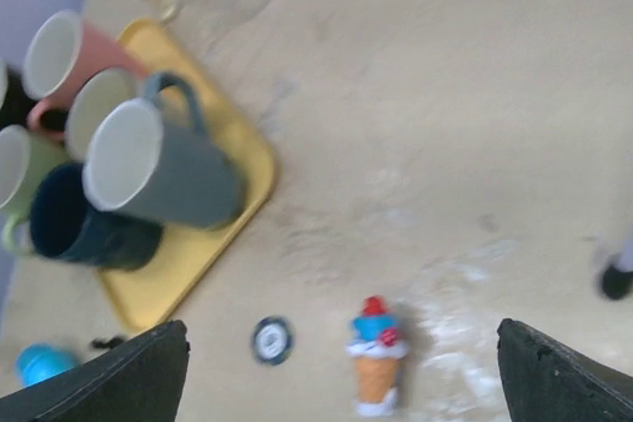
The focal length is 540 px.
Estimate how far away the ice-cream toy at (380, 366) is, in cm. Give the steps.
Real size ≈ 7.8 cm
Edge pixels: (369, 298), (388, 415)
Apparent size = sqrt((388 - 369)^2 + (415 - 298)^2) = 119 px
Distance from the camera = focal length * real size / apparent size = 540 * 7.8 / 119 = 35.4 cm
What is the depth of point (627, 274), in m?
0.298
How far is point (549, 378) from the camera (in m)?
0.114
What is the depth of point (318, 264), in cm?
42.9
